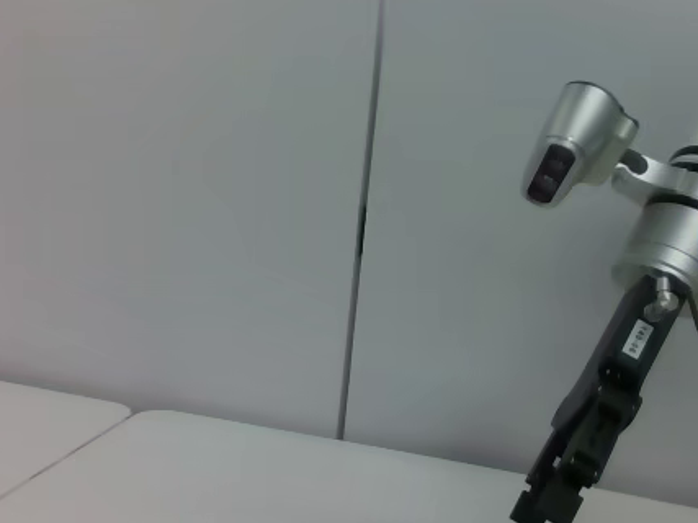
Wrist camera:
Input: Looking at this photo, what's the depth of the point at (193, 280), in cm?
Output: 89 cm
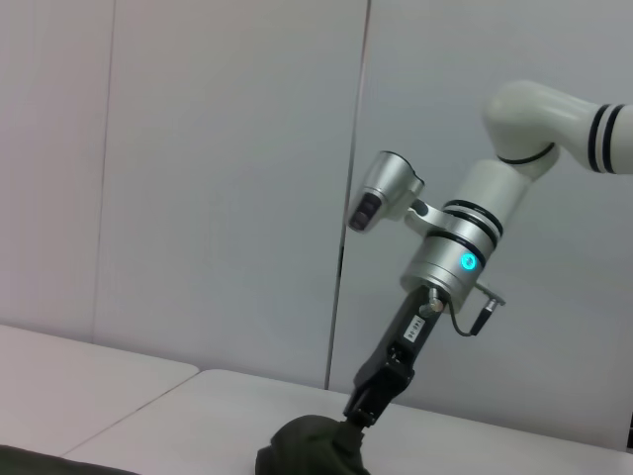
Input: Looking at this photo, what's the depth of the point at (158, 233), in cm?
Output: 92 cm
